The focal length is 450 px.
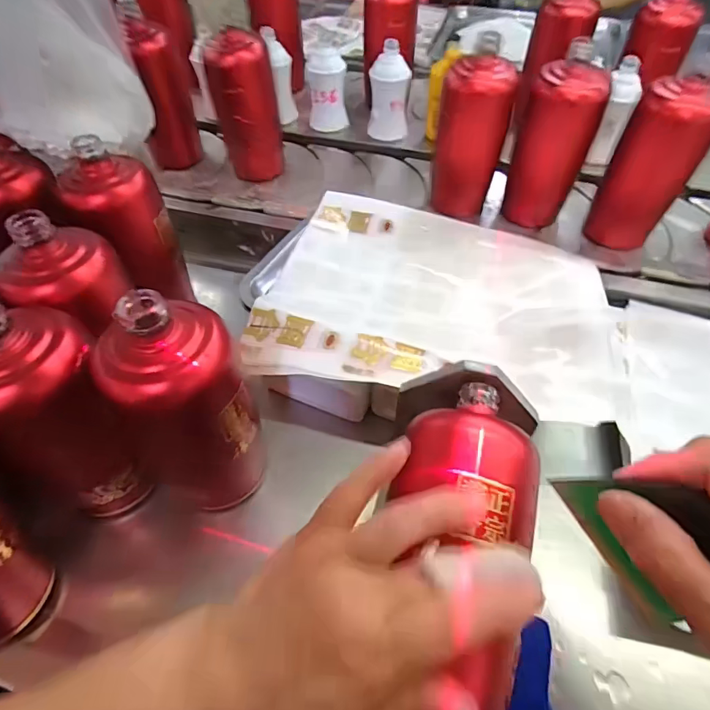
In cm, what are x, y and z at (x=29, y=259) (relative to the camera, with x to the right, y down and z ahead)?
(-22.4, -6.6, 30.7)

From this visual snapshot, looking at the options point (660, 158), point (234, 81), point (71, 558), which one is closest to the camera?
point (71, 558)

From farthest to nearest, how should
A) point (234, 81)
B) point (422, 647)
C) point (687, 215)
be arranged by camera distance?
point (687, 215) → point (234, 81) → point (422, 647)

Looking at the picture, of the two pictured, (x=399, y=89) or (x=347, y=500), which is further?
(x=399, y=89)

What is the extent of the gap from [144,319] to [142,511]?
21.3 cm

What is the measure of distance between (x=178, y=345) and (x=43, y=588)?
0.716 feet

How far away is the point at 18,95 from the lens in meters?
0.392

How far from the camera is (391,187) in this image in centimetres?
65.6

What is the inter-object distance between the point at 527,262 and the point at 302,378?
0.269 m

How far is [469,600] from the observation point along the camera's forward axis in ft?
0.597

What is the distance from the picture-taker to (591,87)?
0.451 m

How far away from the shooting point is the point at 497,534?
0.733ft

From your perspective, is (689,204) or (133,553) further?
(689,204)

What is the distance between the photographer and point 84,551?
34.5cm

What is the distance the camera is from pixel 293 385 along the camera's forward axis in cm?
42.3

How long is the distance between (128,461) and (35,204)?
0.865 feet

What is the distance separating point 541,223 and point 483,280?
6.55 inches

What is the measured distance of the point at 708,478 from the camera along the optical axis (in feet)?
0.586

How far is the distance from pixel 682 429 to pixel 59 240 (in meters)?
0.560

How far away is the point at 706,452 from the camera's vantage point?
181 mm

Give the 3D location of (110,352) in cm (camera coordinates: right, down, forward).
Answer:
(-14.2, -0.2, 25.9)

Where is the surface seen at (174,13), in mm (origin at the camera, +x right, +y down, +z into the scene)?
(-298, -564, 736)

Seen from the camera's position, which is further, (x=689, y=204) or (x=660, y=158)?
(x=689, y=204)
